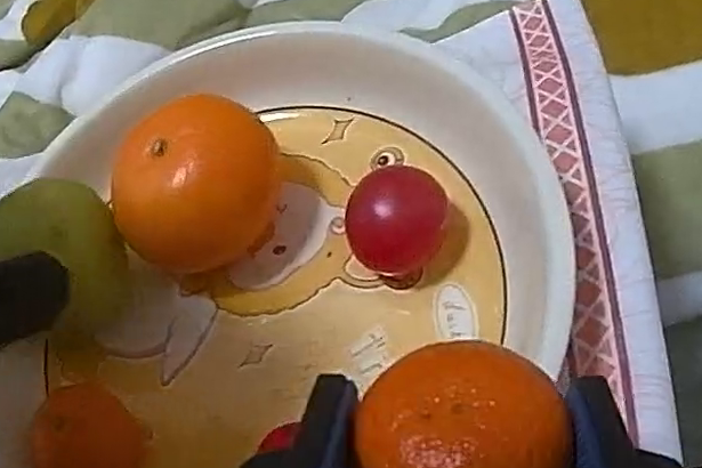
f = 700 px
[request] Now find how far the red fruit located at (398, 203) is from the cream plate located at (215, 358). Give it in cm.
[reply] Close to 7.8 centimeters.
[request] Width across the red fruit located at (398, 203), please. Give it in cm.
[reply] 3.0 centimeters or so.
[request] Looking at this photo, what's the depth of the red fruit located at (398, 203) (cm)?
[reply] Estimated at 20.3 centimeters.
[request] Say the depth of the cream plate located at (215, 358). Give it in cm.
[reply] It's 21.3 centimeters away.
